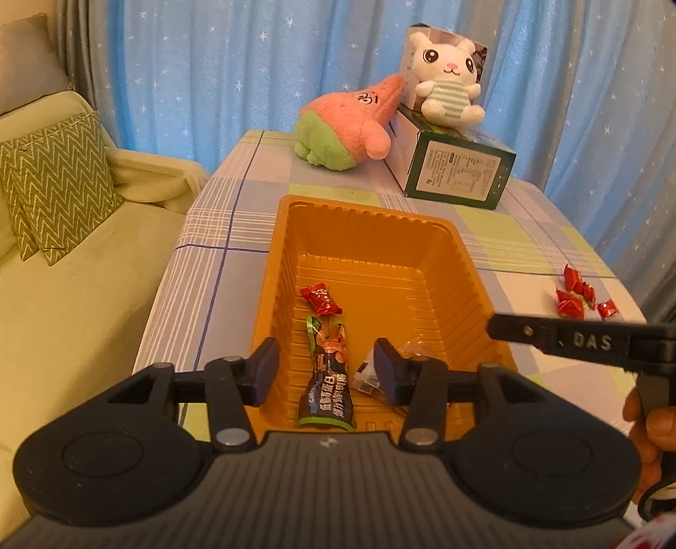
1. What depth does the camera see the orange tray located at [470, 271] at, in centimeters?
32.7 cm
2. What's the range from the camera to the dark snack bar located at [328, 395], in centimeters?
24.8 cm
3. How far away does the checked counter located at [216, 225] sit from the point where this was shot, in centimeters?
40.2 cm
